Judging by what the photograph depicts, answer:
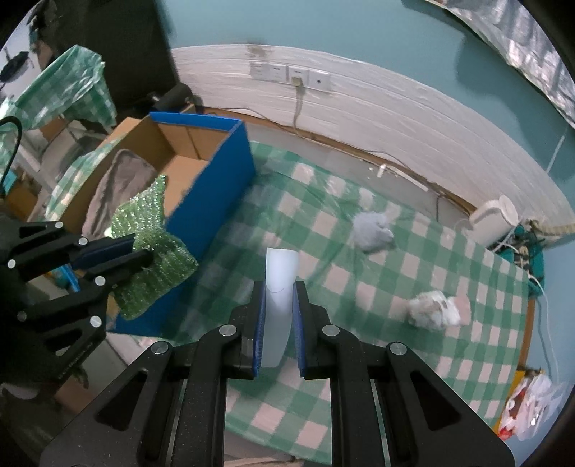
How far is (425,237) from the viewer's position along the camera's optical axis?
0.980 feet

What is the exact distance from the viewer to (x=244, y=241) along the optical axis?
301 millimetres

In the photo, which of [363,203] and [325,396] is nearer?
[325,396]

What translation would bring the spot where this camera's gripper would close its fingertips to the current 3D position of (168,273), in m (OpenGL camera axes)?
(-0.082, 0.006, -0.018)

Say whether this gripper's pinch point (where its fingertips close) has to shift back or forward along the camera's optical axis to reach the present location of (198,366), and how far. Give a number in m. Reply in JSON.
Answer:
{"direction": "back", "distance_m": 0.074}

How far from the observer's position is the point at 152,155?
0.379m

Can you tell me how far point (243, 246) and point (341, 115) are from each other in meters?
0.714

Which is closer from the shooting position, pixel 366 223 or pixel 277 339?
pixel 277 339

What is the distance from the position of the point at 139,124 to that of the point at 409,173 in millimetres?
934

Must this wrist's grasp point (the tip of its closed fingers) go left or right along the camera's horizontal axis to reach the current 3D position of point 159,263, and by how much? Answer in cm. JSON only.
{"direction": "left", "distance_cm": 8.8}

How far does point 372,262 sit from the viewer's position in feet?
0.978

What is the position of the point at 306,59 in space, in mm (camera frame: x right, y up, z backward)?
(99, 610, -602)

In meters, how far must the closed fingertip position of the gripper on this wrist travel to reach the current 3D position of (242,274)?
0.159

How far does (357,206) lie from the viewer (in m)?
0.321

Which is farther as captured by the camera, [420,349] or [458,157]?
[458,157]

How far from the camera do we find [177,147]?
0.392 metres

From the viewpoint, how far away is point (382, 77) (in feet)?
1.728

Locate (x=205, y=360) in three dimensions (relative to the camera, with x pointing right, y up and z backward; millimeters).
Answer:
(-22, -40, -58)

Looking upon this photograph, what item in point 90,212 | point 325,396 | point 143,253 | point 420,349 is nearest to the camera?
point 143,253

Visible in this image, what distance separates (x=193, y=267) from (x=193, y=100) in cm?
118.4

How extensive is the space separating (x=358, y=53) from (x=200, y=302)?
78.2 centimetres

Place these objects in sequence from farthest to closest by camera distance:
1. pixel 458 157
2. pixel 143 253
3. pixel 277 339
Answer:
pixel 458 157 → pixel 143 253 → pixel 277 339

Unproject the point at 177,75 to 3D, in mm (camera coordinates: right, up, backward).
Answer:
(-545, 851, -892)

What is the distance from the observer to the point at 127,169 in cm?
30.5

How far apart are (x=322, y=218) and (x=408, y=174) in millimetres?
706

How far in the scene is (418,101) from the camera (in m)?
0.523

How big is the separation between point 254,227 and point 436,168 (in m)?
0.796
